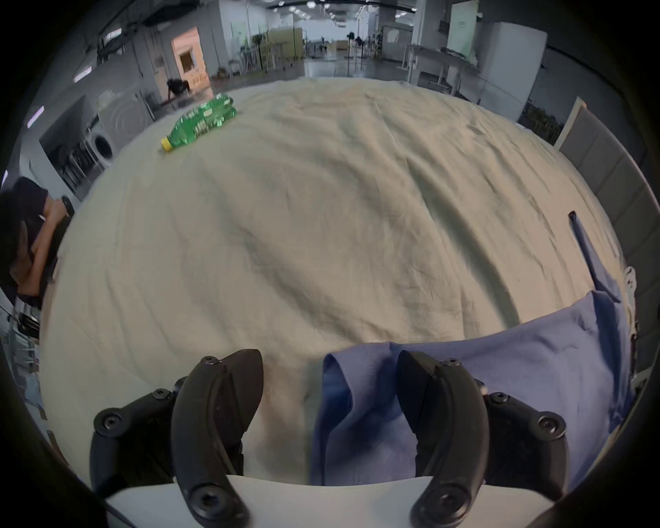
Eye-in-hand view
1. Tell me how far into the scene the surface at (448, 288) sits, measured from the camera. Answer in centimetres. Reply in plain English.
Along the camera's viewing axis, the surface at (448, 288) is 10.6 cm out.
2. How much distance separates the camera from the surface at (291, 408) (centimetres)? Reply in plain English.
Looking through the camera, the surface at (291, 408) is about 8.0 cm away.
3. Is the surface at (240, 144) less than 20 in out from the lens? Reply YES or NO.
YES
